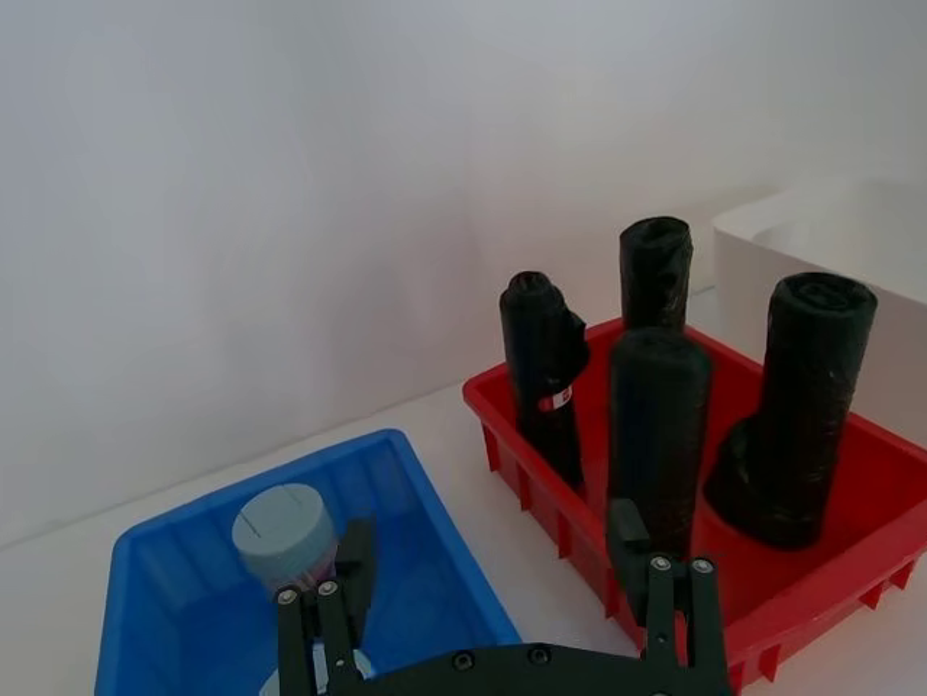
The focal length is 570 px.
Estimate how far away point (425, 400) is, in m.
0.514
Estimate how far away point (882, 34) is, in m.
0.560
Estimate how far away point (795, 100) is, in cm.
55.3
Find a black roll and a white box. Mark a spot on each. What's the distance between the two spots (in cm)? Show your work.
Black roll: at (661, 370), depth ≈ 23.6 cm
White box: at (858, 228), depth ≈ 53.2 cm
Offset across the image ≈ 31.1 cm
Depth offset = 53.2 - 23.6 = 29.6 cm
Distance = sqrt(offset across the image^2 + depth offset^2) = sqrt(31.1^2 + 29.6^2) = 42.9 cm
